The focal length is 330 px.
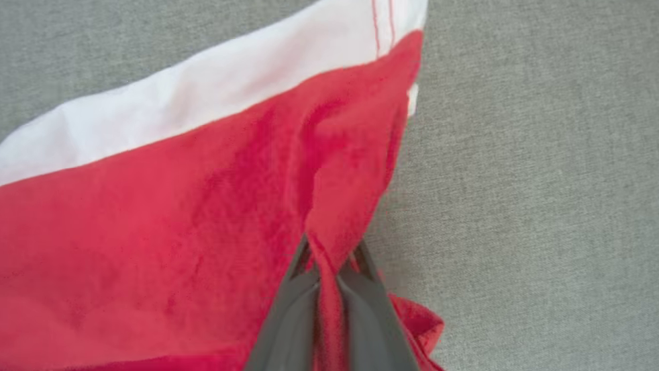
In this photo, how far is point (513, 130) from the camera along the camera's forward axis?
0.141m

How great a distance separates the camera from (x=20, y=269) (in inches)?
5.06

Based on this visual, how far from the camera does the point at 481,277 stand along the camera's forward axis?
0.471ft

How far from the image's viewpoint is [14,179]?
13.4cm

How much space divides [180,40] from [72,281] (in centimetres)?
10.7

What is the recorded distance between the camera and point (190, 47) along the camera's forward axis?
0.464ft

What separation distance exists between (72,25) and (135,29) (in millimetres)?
29

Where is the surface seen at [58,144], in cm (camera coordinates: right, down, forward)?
(-11.0, -1.6, 13.4)

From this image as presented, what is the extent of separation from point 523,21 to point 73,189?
0.661 ft

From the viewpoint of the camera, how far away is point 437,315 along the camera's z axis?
0.142 m

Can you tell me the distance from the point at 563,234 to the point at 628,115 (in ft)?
0.205

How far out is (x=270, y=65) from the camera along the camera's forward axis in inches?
5.00

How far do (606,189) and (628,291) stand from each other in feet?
0.162

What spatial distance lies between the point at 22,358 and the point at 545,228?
226 mm

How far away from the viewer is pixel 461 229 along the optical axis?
142mm

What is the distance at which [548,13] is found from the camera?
141 mm

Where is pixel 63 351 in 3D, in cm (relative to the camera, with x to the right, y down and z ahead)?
(-10.5, 6.5, 12.7)

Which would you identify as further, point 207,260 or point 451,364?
point 451,364

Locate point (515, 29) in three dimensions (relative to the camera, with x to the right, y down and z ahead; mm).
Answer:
(81, -69, 141)
